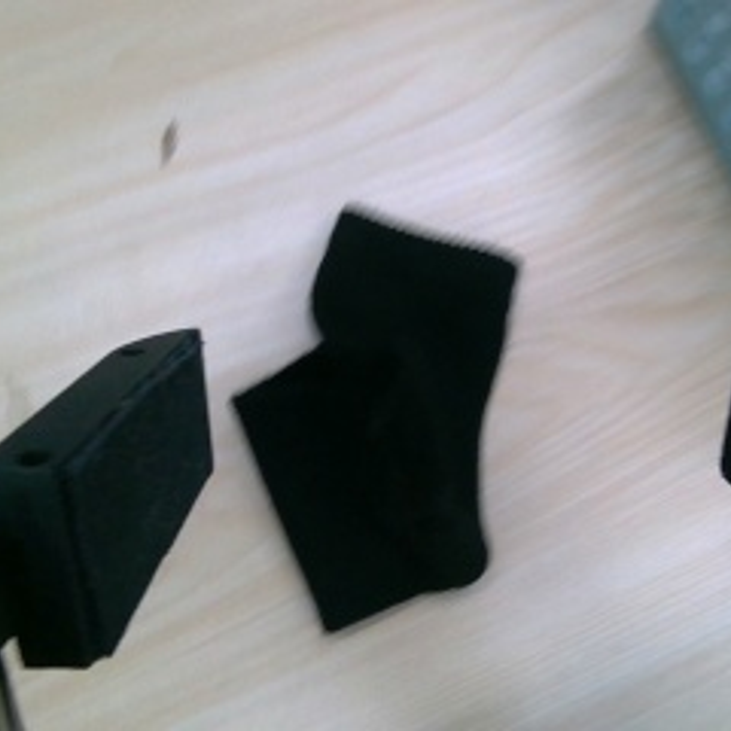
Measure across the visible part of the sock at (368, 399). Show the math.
Actual size ≈ 14.0 cm
Opposite edges: (346, 624), (386, 224)
Apparent size = √((386 − 346)² + (624 − 224)²) = 402 px
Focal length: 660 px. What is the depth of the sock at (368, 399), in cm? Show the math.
Distance = focal length × actual size / apparent size = 660 × 14.0 / 402 = 23.0 cm
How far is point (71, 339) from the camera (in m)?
0.233
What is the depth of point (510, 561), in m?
0.231
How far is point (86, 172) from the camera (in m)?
0.244
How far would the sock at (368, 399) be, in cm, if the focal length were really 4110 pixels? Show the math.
Distance = focal length × actual size / apparent size = 4110 × 14.0 / 402 = 143.1 cm
